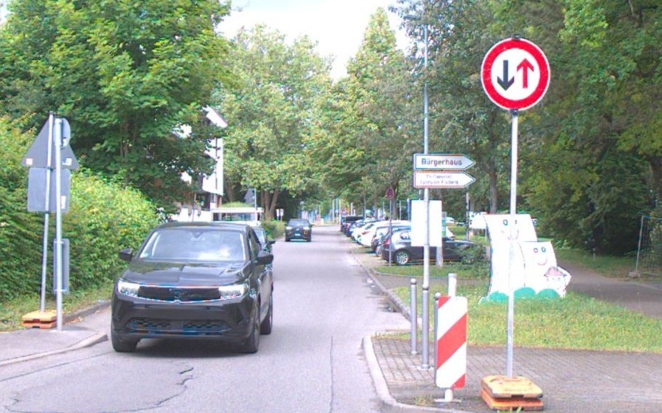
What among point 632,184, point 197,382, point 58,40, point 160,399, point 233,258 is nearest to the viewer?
point 160,399

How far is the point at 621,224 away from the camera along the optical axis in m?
48.4

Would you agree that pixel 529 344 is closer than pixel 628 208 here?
Yes

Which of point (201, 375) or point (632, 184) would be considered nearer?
point (201, 375)

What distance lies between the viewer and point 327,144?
6622 cm

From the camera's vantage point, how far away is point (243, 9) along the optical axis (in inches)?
1529

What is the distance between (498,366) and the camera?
1334 centimetres

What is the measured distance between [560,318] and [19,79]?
20087 millimetres

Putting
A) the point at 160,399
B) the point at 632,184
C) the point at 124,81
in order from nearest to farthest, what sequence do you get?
the point at 160,399 < the point at 124,81 < the point at 632,184

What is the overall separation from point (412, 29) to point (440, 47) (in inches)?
31.4

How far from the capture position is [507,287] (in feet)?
76.5

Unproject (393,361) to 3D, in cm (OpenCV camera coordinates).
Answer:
(74, 174, 1367)

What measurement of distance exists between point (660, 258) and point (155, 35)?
18.5m

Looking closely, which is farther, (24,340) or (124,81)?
(124,81)

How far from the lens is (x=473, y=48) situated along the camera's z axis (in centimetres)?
2684

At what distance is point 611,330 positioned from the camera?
18.3 metres

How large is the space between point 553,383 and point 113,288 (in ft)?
44.8

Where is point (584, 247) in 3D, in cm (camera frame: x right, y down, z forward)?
(1169, 181, 5359)

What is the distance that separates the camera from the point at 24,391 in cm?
1113

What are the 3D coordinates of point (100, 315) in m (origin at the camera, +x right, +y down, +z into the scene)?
(-4.02, 1.82, 20.43)

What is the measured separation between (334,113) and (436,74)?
1647 inches

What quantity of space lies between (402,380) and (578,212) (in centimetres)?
3853

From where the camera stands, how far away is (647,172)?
47.0m
